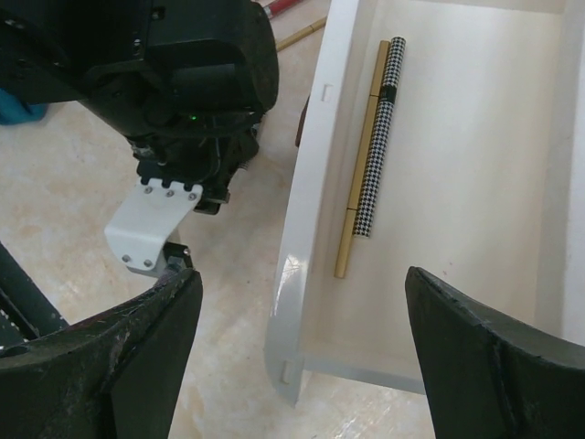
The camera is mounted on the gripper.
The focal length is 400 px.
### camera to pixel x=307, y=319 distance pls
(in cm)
16.9 centimetres

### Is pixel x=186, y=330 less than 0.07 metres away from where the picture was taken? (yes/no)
no

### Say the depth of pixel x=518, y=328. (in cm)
8.7 centimetres

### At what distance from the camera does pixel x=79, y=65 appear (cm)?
18.9 centimetres

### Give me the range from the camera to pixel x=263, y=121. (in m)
0.430 metres

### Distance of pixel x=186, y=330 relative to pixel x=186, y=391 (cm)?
28.3 centimetres

